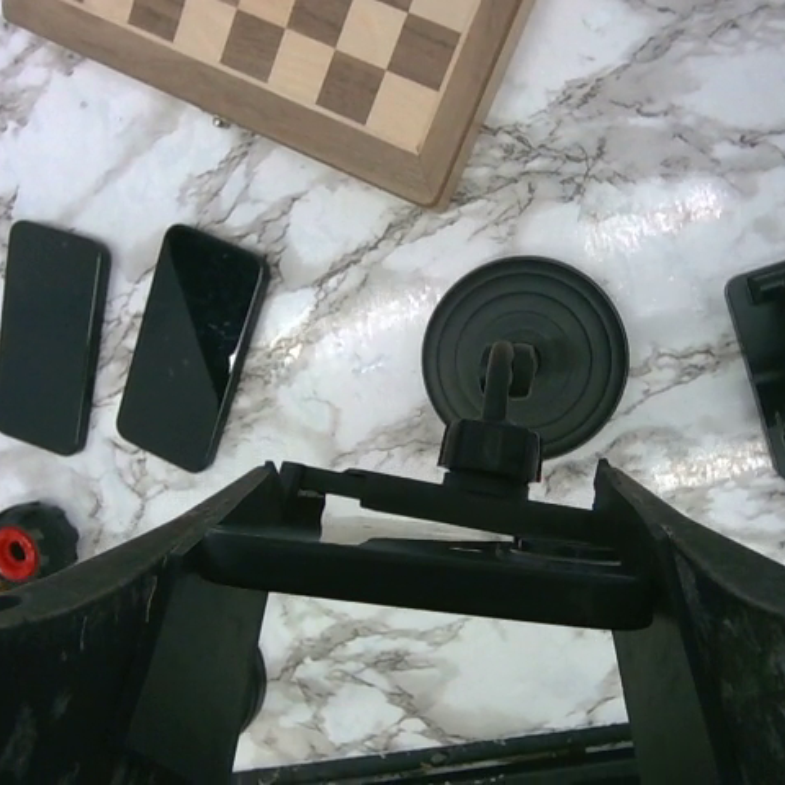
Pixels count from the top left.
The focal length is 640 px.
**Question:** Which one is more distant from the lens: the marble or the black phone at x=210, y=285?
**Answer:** the black phone

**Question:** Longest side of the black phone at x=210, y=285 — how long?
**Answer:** 14.5 centimeters

